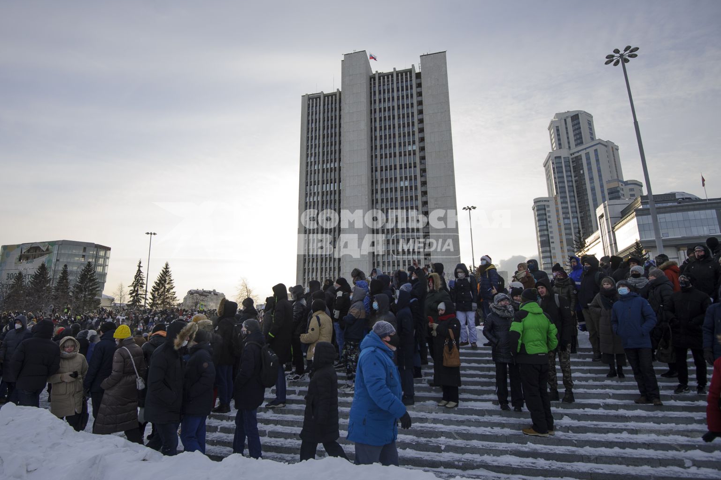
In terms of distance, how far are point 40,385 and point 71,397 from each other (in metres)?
0.58

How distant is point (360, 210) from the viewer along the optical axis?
258 feet

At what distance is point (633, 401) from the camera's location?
706 cm

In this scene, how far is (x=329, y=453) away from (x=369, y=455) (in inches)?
24.6

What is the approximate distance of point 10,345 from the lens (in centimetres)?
857

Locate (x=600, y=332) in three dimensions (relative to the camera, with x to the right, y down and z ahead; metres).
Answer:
(4.77, 1.85, 8.27)

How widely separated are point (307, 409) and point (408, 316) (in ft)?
10.4

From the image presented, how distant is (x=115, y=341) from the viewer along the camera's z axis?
646 cm

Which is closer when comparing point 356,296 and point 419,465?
point 419,465

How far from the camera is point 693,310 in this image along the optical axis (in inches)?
286

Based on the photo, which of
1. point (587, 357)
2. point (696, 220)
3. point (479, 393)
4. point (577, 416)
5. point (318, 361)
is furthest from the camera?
point (696, 220)

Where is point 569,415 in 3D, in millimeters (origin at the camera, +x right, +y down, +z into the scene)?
(3394, 2874, 6744)

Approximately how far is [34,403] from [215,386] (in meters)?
3.16

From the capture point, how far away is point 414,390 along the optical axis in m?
7.96

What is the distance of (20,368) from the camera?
6.26 m

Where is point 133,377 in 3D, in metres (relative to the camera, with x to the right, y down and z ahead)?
(-3.42, 2.07, 5.64)

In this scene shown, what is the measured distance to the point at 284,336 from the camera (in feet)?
27.2

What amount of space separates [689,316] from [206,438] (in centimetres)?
879

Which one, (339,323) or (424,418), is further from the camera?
(339,323)

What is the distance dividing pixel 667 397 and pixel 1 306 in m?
72.9

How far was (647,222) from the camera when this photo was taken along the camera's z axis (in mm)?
74389

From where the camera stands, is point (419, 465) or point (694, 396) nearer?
point (419, 465)

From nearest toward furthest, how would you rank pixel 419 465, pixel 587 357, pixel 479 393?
pixel 419 465 → pixel 479 393 → pixel 587 357
